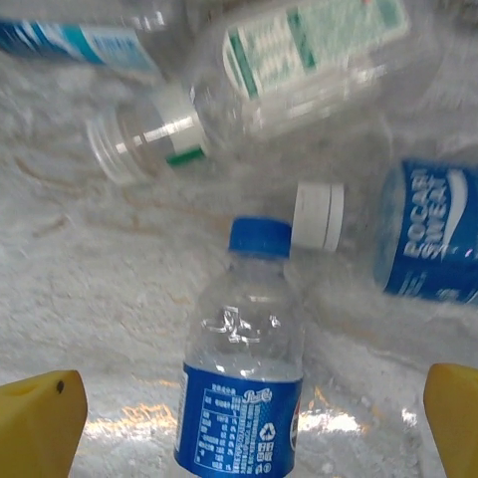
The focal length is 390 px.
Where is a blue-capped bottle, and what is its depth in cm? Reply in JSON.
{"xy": [241, 378], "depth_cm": 15.9}
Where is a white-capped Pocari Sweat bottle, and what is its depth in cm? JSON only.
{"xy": [449, 234], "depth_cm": 14.6}
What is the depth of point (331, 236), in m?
0.170
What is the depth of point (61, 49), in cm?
19.8
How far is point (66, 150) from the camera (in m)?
0.233
